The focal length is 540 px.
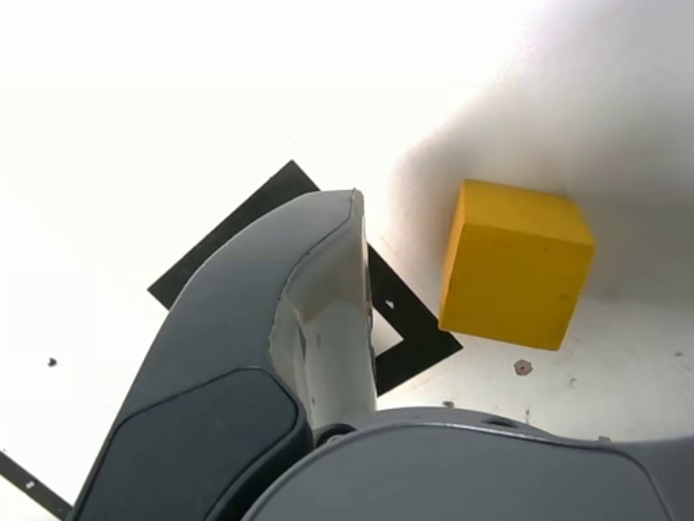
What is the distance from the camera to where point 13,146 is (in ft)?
0.746

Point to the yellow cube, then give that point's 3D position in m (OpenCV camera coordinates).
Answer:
[514, 263], at (0.052, 0.001, 0.165)

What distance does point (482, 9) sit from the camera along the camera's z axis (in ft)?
0.560

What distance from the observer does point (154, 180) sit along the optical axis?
22.2 cm

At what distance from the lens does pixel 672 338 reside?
0.211m

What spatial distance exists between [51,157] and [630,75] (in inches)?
8.80

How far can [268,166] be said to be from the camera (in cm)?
21.0

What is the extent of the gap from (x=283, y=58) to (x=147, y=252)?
0.350ft

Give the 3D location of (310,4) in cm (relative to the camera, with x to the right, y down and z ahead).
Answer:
(-1.2, -8.6, 18.0)

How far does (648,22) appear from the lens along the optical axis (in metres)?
0.164

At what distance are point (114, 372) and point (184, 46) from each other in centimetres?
16.9

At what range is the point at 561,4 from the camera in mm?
166

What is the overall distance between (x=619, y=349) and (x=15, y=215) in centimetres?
26.7

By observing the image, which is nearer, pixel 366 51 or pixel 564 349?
pixel 366 51

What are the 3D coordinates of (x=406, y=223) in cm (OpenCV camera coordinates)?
(2.3, -1.4, 21.0)

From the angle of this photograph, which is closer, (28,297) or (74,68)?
(74,68)

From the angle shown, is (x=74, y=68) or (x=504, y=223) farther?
(x=74, y=68)

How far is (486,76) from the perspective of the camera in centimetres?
18.0
